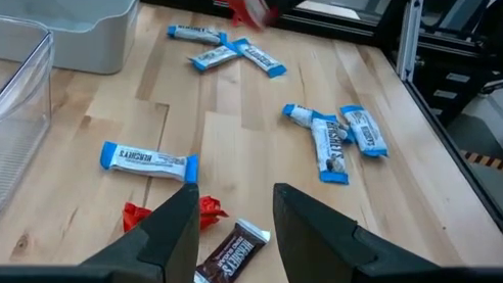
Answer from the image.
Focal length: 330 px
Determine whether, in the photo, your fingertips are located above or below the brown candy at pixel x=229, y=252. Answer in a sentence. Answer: In the photo, the fingertips are above the brown candy at pixel x=229, y=252.
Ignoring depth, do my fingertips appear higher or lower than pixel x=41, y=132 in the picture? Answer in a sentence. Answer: In the picture, the fingertips appear lower than pixel x=41, y=132.
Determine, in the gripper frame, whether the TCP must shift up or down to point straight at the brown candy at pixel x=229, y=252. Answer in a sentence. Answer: For pointing at the brown candy at pixel x=229, y=252, the required vertical shift in the gripper frame is down.
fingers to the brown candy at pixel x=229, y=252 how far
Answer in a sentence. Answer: From the end effector fingertips to the brown candy at pixel x=229, y=252 it is 16.7 cm.
